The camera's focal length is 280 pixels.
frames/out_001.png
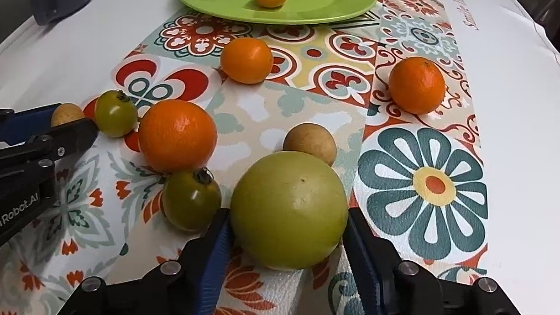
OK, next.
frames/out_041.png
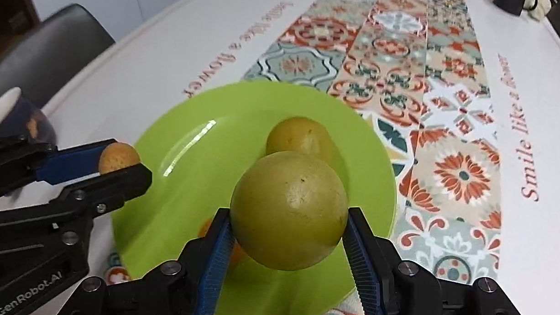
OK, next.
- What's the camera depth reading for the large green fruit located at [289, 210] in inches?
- Roughly 3.6 inches.
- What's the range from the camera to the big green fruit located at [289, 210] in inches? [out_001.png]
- Roughly 3.6 inches.
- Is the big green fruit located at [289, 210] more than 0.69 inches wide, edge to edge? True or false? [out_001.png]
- True.
